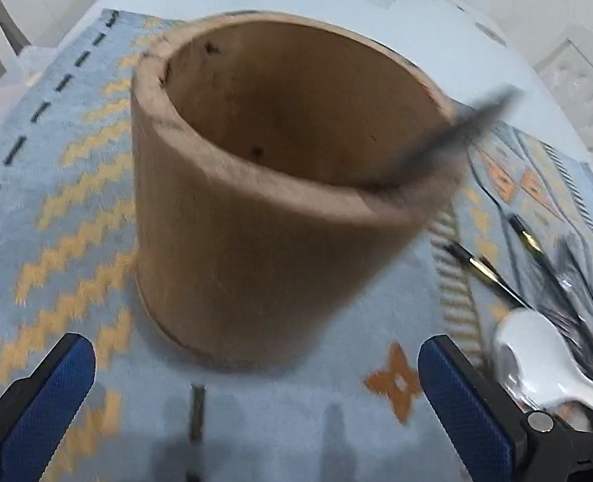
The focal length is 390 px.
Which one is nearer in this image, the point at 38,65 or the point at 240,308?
the point at 240,308

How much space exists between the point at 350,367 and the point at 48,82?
27.3 cm

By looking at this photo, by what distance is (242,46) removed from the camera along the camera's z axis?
117 mm

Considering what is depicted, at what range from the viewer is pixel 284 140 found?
0.491 feet

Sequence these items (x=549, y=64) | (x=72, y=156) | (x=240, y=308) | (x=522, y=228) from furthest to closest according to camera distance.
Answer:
1. (x=549, y=64)
2. (x=522, y=228)
3. (x=72, y=156)
4. (x=240, y=308)

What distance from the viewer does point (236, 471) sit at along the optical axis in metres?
0.14

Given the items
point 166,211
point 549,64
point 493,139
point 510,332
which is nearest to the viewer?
point 166,211

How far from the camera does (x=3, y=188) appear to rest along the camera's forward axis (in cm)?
16.5

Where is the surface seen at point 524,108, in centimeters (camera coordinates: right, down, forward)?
(35.6, -19.6, 49.8)

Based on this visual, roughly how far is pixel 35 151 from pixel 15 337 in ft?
0.37

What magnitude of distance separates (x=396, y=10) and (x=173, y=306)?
2.009ft

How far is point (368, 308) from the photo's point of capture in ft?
0.68

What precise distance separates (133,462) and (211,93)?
0.480ft

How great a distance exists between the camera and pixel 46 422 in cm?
6.9

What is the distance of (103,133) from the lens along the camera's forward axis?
21.1 cm

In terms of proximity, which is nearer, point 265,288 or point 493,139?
point 265,288

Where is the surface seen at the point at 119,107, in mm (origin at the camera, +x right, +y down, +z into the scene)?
(-117, -90, 229)

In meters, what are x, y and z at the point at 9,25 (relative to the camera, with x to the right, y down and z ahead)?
(-0.295, -0.226, 0.276)

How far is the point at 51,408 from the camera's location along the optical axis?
7.2cm

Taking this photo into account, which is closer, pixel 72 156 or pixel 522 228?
pixel 72 156

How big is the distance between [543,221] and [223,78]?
13.11 inches

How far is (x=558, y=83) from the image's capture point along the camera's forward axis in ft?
2.29

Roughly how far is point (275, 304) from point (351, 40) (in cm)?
9.2
